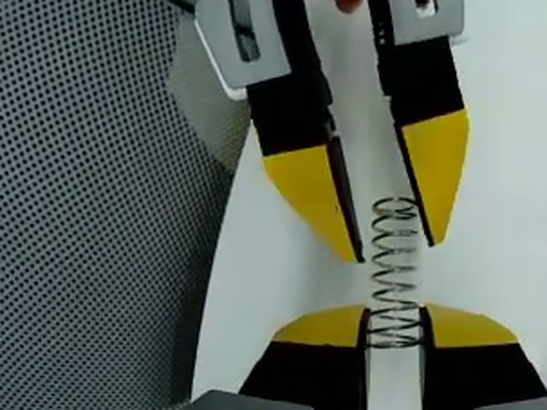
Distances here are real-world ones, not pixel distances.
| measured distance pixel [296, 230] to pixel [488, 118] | 4.8 in. |
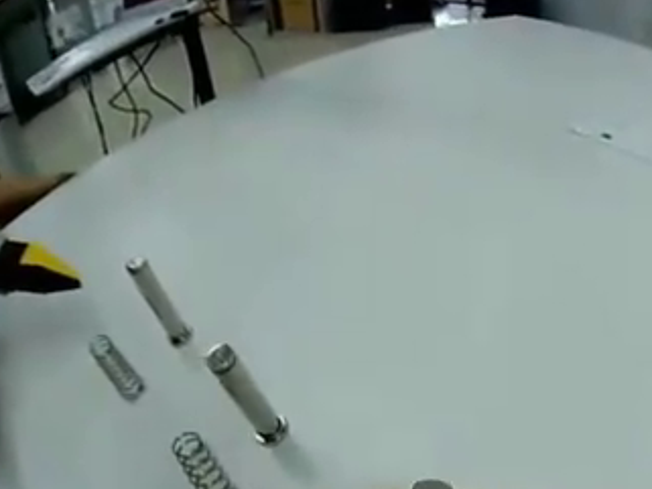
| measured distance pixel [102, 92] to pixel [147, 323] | 152.9 in. |
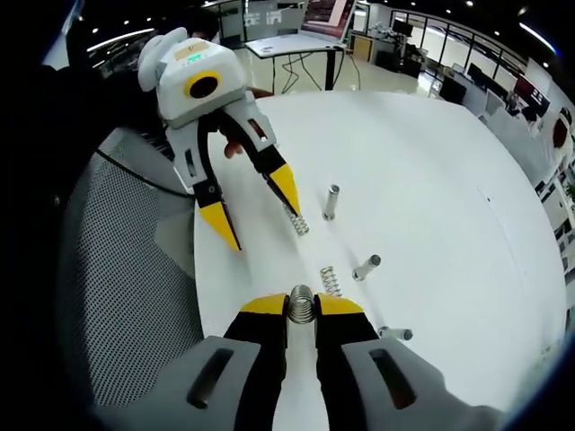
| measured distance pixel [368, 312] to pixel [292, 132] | 13.7 in. |
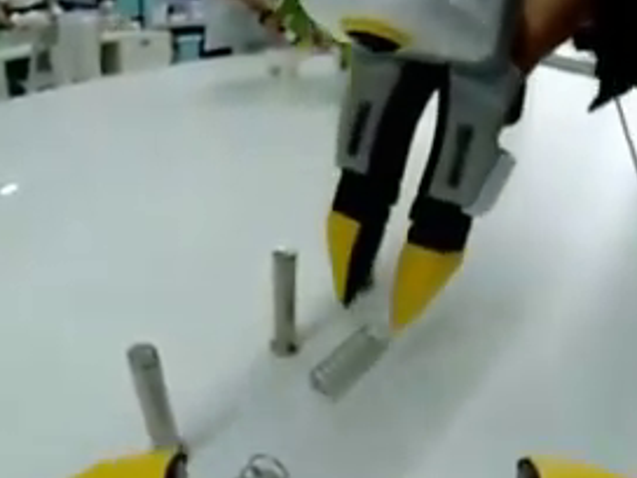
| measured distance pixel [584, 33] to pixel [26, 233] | 16.8 in. |
